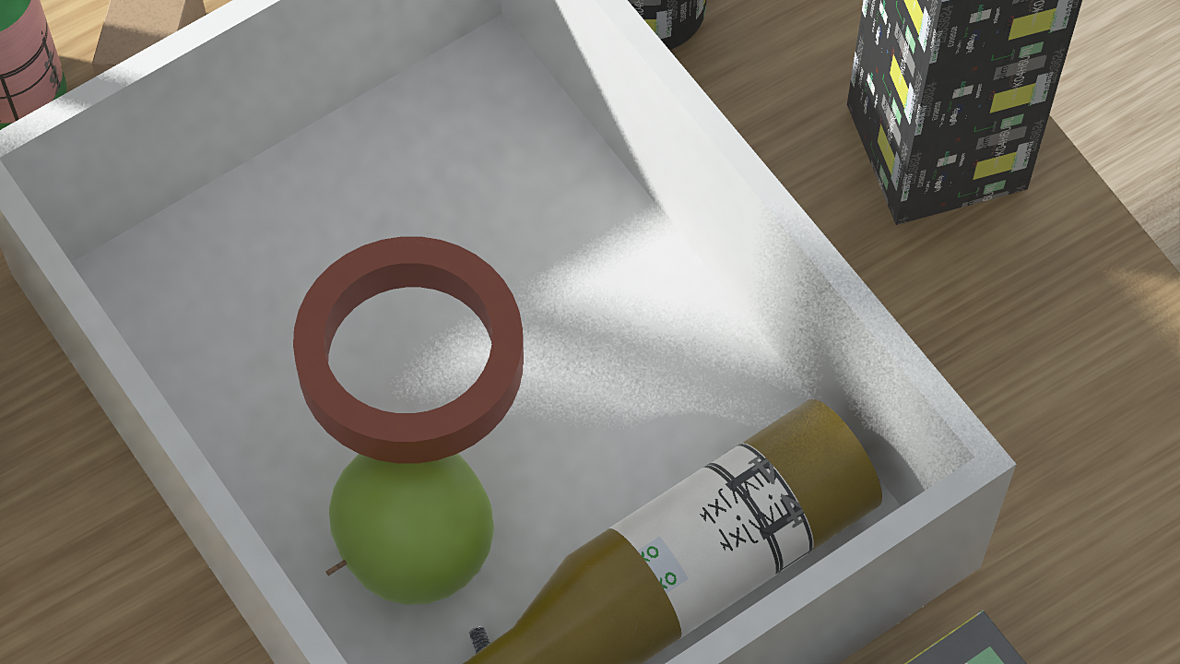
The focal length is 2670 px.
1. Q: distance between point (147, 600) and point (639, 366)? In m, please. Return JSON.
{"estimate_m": 0.26}
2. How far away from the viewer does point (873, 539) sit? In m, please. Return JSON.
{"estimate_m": 1.14}
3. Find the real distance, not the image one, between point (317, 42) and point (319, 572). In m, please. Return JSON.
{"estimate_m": 0.26}
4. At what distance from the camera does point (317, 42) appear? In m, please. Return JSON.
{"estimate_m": 1.32}
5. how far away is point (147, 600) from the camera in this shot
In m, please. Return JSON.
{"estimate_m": 1.26}
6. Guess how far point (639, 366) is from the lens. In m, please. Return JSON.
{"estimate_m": 1.31}
